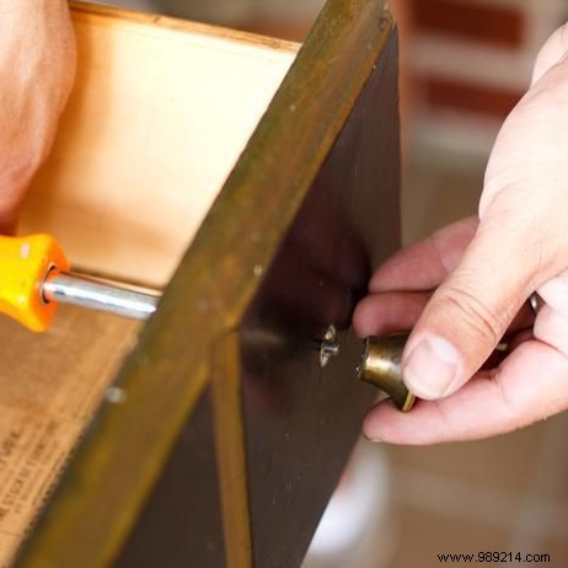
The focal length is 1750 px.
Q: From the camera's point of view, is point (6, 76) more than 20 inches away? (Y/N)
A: Y.
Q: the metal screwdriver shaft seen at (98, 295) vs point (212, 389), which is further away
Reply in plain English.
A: The metal screwdriver shaft seen at (98, 295) is the farther one.
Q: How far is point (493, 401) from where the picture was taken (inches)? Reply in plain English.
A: Roughly 26.6 inches from the viewpoint.
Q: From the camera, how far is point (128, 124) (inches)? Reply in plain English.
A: Somewhere near 28.2 inches.
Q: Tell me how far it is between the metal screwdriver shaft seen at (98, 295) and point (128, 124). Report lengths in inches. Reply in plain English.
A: roughly 4.0 inches
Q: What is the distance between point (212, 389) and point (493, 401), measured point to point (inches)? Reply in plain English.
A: Looks like 8.0 inches.
